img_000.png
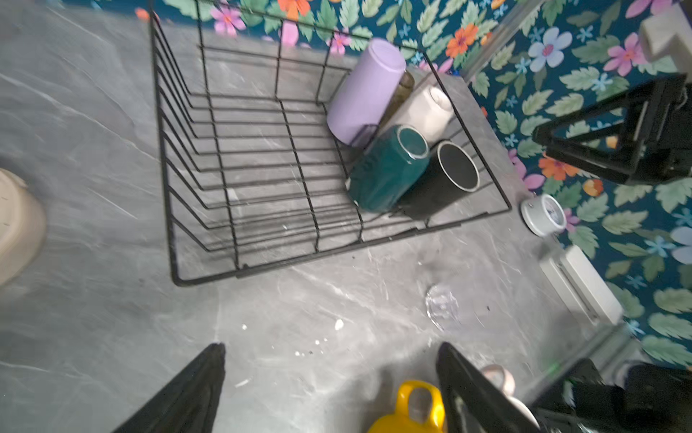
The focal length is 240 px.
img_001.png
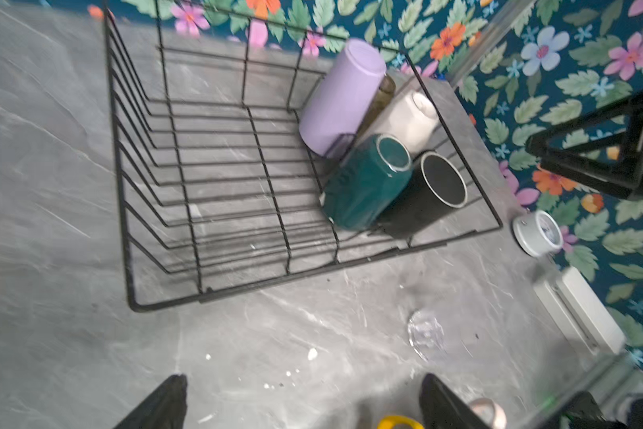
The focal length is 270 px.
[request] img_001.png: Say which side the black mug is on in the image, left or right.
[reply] Right.
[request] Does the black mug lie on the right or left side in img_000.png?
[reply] Right.
